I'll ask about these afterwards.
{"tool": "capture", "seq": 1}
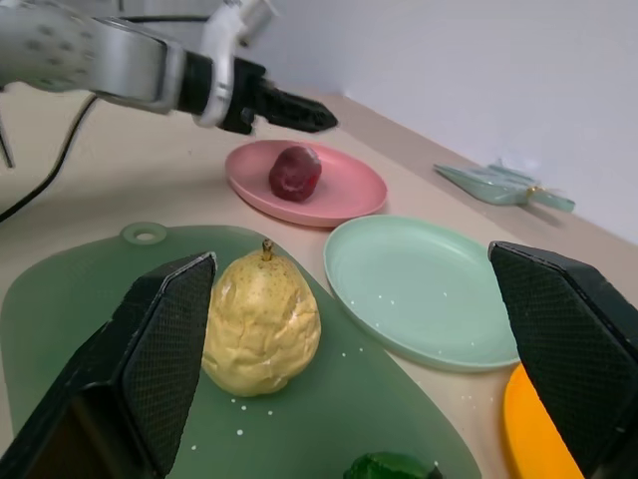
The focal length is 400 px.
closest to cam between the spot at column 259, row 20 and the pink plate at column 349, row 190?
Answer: the spot at column 259, row 20
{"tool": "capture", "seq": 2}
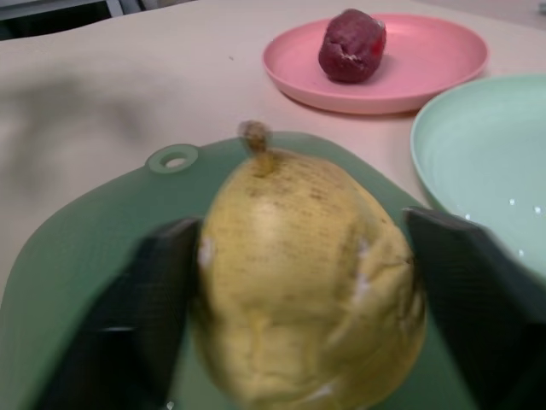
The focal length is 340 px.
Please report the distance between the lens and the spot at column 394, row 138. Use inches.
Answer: 9.3 inches
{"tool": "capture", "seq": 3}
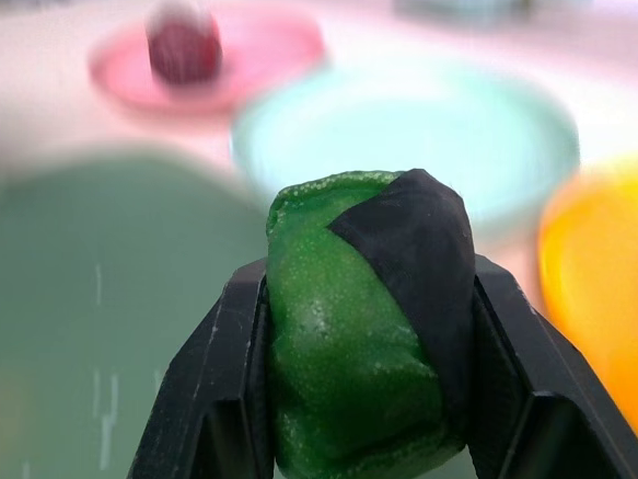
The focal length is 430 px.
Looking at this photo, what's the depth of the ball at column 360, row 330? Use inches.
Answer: 2.4 inches
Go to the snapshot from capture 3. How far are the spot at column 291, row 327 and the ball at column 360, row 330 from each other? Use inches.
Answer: 0.4 inches
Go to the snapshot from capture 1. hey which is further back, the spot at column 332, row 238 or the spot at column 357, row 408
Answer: the spot at column 332, row 238
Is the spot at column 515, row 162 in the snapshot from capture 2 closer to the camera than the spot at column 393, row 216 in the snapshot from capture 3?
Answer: no
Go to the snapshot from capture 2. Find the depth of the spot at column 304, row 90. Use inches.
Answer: 10.5 inches
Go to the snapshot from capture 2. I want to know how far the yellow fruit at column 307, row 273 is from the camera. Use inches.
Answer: 2.7 inches
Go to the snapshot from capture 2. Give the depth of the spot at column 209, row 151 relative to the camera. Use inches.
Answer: 9.5 inches
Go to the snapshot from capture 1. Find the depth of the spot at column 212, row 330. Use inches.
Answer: 7.8 inches
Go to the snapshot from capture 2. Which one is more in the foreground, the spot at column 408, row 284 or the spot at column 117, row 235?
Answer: the spot at column 408, row 284
